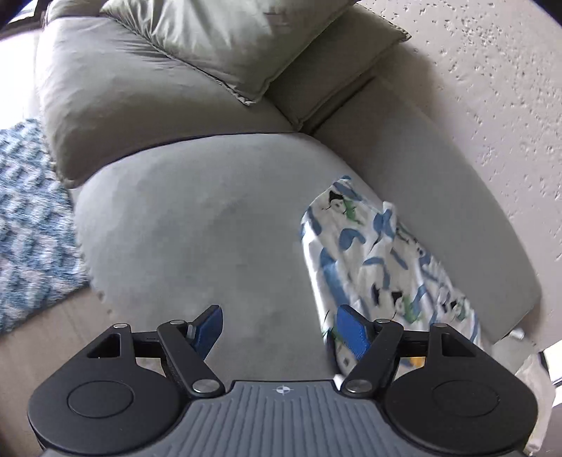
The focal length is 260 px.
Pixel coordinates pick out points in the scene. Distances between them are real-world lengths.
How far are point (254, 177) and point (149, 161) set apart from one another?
0.149m

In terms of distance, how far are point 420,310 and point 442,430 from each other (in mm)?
443

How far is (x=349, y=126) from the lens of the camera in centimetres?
58.9

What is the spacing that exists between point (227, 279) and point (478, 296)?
2.242 feet

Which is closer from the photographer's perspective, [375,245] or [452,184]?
[375,245]

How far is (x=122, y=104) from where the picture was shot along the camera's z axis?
0.292 metres

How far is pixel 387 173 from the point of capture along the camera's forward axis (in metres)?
0.586

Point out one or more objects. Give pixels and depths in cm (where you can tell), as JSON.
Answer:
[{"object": "grey sofa seat", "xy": [211, 225], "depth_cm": 25.4}, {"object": "blue patterned rug", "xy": [25, 225]}, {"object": "textured wall", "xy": [492, 105]}, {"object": "grey cushion", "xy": [225, 42], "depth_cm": 41.1}]

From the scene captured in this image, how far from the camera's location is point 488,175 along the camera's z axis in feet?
1.882

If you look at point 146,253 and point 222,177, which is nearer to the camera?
point 146,253

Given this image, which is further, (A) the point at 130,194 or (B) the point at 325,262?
(B) the point at 325,262

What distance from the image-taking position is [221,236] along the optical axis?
10.00 inches

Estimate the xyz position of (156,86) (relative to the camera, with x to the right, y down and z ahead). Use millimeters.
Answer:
(-220, -272, 346)

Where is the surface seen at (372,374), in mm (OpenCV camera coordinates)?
(24, 36, 62)

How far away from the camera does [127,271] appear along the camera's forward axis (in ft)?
0.571

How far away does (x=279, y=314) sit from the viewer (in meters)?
0.236

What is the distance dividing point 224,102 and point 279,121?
15.2 cm

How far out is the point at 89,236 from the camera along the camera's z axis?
0.173 metres
